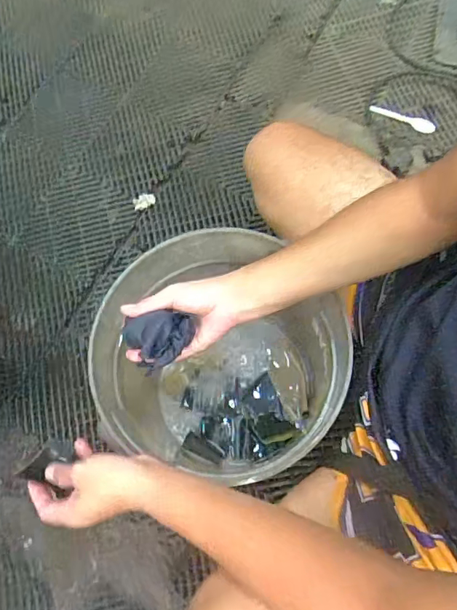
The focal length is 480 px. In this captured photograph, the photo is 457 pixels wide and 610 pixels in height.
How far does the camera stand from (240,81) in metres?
1.041

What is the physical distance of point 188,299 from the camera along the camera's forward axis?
1.808ft

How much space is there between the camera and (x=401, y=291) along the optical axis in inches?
20.45

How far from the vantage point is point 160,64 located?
1066mm

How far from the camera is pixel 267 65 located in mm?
1051

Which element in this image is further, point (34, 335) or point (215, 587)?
point (34, 335)

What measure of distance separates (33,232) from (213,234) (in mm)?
528

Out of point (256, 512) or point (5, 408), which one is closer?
point (256, 512)

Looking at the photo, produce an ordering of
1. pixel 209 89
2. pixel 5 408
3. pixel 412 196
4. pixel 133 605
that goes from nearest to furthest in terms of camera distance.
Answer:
1. pixel 412 196
2. pixel 133 605
3. pixel 5 408
4. pixel 209 89

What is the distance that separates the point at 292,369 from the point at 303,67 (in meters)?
0.676

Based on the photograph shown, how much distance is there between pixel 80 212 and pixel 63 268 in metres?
0.131

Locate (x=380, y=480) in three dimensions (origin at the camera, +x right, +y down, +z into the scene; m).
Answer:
(0.158, 0.183, 0.496)

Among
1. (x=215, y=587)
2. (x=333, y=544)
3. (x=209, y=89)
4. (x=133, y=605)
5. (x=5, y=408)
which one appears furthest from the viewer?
(x=209, y=89)

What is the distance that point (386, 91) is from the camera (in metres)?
1.004

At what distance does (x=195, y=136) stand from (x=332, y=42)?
1.244 feet

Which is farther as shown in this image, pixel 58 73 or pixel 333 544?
pixel 58 73

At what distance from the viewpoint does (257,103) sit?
3.366 ft

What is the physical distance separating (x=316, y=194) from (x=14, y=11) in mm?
1022

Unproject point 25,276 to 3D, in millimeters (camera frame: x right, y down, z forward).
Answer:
(-404, -57, 948)

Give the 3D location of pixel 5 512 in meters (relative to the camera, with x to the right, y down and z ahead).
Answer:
(-0.379, 0.353, 0.810)

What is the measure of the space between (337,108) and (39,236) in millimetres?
673

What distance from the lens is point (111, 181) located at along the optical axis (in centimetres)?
100.1

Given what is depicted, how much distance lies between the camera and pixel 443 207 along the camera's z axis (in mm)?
463
